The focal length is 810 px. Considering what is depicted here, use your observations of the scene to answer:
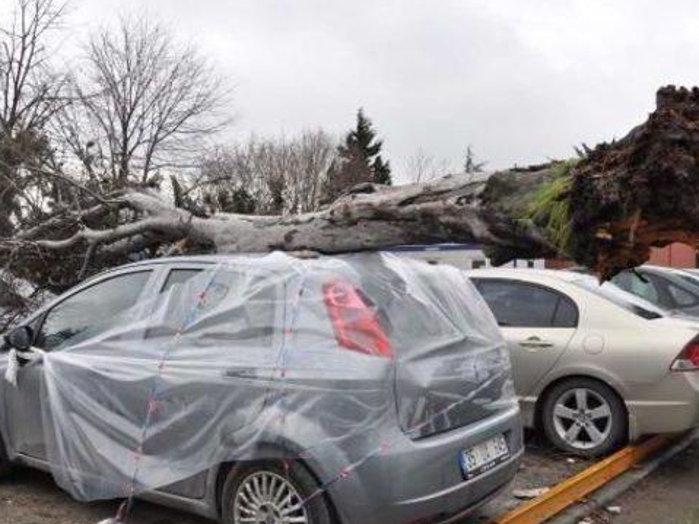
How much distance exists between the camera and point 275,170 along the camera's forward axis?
33.7 meters

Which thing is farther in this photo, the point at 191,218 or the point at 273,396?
the point at 191,218

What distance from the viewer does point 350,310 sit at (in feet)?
13.3

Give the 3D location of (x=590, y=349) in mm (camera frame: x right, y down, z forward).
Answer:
(1953, 711, 6596)

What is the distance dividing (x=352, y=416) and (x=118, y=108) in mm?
22948

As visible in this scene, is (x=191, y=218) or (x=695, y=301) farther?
(x=695, y=301)

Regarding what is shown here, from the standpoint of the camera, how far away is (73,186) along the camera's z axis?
8.19 meters

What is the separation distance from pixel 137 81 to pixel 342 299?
23.0 m

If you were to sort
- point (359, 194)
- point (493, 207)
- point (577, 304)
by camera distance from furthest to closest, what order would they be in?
point (577, 304)
point (359, 194)
point (493, 207)

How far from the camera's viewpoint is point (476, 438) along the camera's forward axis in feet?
13.7

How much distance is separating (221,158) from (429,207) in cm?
2338

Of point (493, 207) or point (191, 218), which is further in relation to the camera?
point (191, 218)

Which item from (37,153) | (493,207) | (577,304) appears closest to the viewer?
(493,207)

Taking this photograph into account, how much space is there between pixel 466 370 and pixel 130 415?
6.13ft

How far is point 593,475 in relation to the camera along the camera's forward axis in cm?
586

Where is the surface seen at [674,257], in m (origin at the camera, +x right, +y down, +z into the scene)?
(12.07, -0.16, 30.26)

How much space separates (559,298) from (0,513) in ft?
15.1

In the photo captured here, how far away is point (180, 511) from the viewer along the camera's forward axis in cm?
493

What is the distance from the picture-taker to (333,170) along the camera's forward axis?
3422 centimetres

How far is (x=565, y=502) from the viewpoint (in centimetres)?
541

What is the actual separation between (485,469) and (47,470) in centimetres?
275

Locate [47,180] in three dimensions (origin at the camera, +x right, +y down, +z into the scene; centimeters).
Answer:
(-315, -85, 848)

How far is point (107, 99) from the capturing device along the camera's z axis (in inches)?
963
